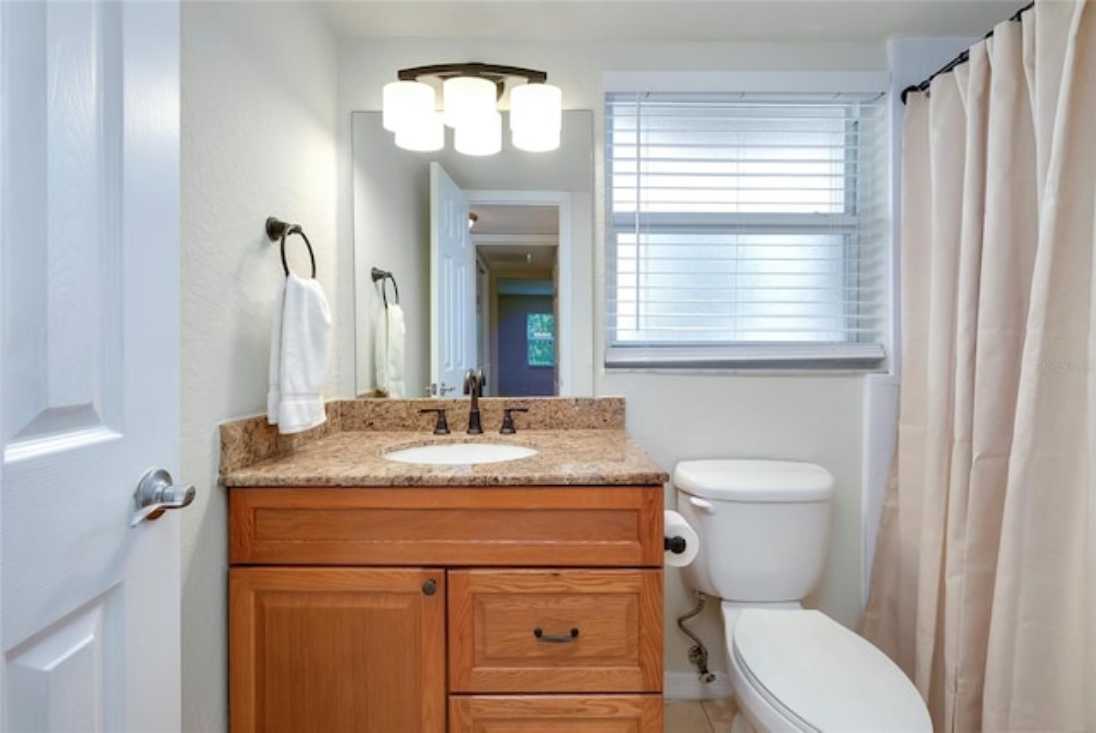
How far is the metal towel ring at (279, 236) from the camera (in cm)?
131.3
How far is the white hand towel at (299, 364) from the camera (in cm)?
125.3
